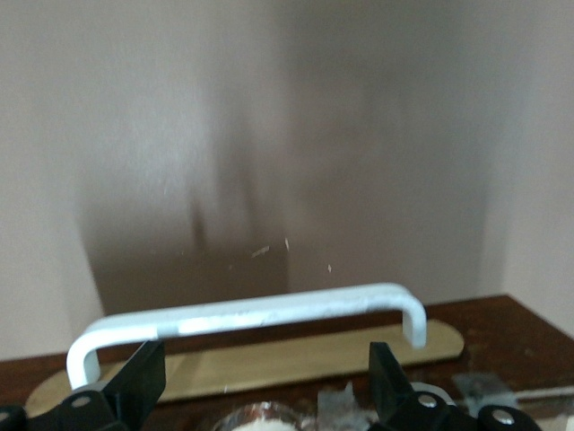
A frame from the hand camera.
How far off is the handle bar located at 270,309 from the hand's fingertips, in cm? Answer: 2.2
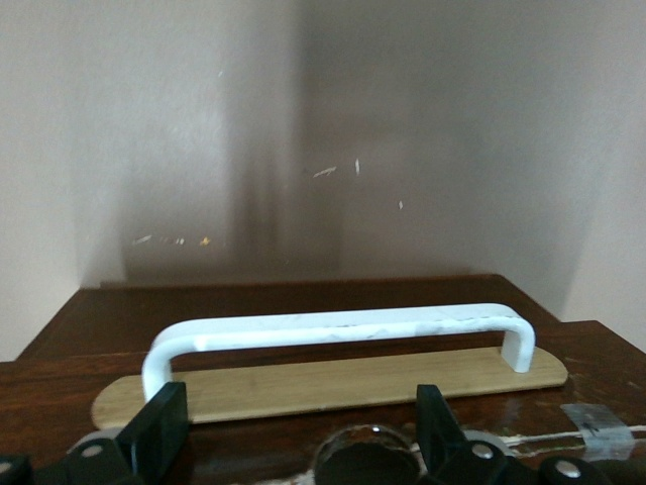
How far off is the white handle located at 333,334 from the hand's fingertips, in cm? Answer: 3.3
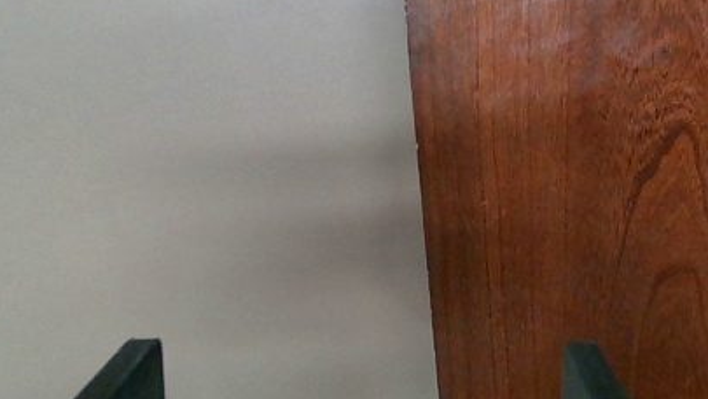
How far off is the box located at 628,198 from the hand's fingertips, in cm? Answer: 28.0
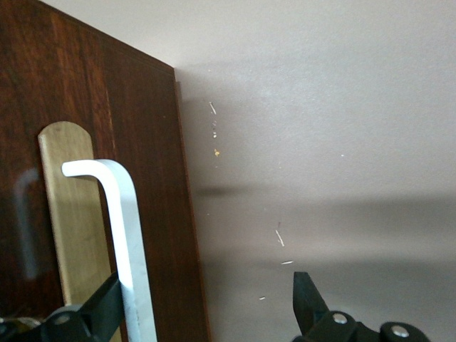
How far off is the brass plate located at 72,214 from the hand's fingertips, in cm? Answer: 8.6
